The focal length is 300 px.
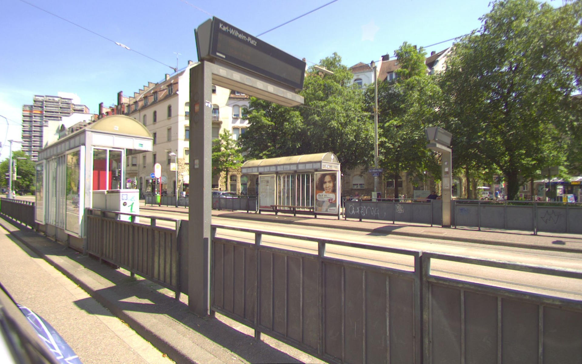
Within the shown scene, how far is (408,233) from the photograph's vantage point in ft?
31.0

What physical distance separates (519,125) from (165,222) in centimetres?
2051

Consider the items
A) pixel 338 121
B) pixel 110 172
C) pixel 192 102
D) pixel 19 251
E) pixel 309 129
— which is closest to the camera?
pixel 192 102

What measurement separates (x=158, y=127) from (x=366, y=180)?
1315 inches

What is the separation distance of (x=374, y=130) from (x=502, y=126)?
8168 mm

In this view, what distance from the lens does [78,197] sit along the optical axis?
6198mm

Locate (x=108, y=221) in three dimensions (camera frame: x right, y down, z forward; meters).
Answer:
(-3.12, 0.69, 5.29)

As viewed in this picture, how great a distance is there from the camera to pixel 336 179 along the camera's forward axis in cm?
1349

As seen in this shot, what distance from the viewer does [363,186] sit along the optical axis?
43.1m

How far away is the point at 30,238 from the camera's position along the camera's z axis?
876 centimetres

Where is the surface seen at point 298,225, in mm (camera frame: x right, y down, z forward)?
(481, 1781, 12462)

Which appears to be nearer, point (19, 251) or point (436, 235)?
point (19, 251)

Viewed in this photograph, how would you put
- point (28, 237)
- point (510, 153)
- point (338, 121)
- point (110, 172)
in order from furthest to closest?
point (338, 121) → point (510, 153) → point (28, 237) → point (110, 172)

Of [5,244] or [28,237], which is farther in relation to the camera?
[28,237]

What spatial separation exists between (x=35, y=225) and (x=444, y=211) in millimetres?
13735

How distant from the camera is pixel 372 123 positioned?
25745 millimetres

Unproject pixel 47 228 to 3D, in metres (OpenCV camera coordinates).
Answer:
(-6.84, 1.33, 8.67)

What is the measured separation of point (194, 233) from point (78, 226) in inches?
169

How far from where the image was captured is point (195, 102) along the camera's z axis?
130 inches

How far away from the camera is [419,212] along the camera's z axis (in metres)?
11.1

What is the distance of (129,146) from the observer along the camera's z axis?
22.6ft

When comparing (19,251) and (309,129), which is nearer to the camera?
(19,251)

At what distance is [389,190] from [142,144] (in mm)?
38146
